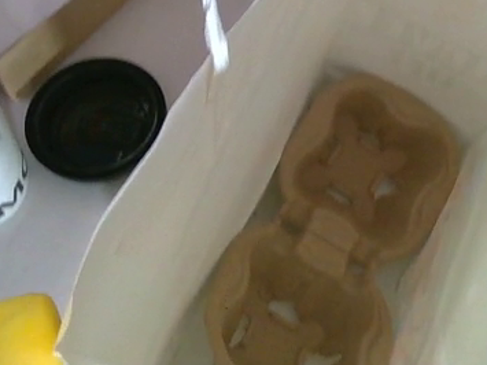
quick one: does the loose black lid have to move left or right to line up with the gripper?
right
Which side should the gripper move toward to decrease its distance from the pulp cup carrier?
right
On screen, must the loose black lid move down or up to reach the pulp cup carrier?
down
